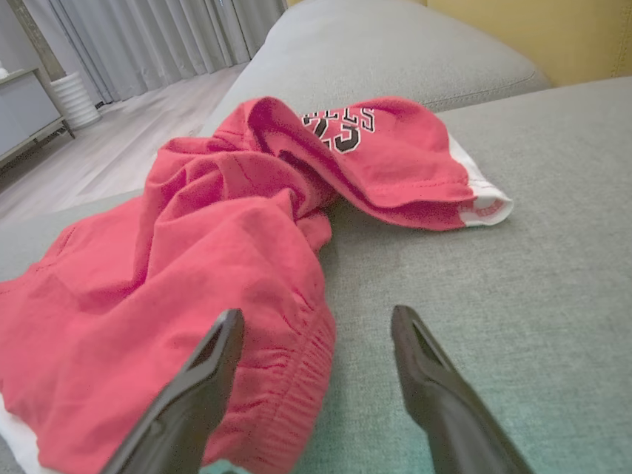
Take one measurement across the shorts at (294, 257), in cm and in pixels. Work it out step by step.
True size ≈ 27.6 cm
Endpoints: (19, 464), (453, 139)
Size in the image = √((453 - 19)² + (464 - 139)²) = 542 px
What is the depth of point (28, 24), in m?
2.427
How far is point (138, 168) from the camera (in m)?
1.682
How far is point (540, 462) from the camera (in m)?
0.113
